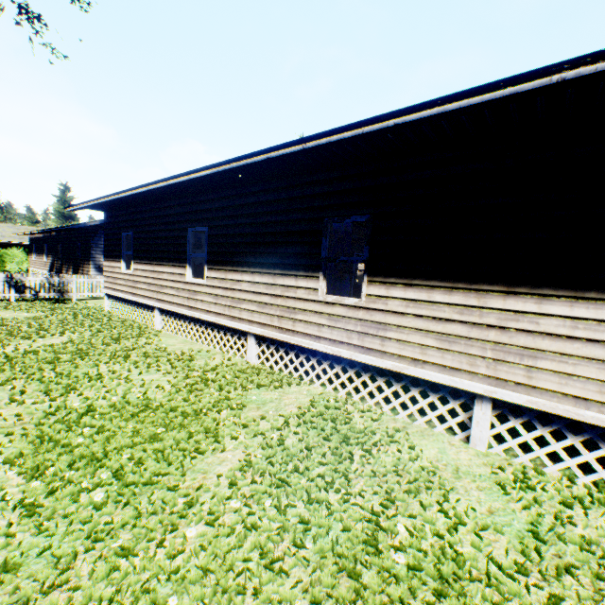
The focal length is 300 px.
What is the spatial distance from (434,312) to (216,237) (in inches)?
232

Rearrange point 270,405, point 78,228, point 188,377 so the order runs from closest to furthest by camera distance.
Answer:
point 270,405 → point 188,377 → point 78,228

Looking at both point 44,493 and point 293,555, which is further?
point 44,493

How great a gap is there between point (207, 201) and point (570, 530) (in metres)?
9.09

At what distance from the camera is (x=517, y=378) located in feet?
13.2

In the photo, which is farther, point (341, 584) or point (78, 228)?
point (78, 228)

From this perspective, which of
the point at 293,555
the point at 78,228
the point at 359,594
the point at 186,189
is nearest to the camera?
the point at 359,594

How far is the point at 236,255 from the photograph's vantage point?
7668 millimetres

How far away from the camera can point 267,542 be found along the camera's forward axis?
8.80 feet

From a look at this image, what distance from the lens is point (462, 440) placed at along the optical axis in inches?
180

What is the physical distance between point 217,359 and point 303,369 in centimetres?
249

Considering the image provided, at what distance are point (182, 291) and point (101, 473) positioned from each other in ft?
21.6

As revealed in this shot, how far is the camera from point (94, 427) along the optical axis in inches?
170

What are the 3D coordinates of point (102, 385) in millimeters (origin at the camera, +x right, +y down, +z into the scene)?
(-3741, 1548, 5660)

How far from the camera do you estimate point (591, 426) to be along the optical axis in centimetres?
367

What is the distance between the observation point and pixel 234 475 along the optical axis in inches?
135

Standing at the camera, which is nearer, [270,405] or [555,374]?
[555,374]

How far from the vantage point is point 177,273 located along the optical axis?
9.58 meters

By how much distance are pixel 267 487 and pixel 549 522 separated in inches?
116

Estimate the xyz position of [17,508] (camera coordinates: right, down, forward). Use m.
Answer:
(-2.74, 1.98, 2.91)

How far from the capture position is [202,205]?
8.54m

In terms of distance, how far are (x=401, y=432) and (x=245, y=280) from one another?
4806 mm

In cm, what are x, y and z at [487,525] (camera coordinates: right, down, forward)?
(180, 217, 295)
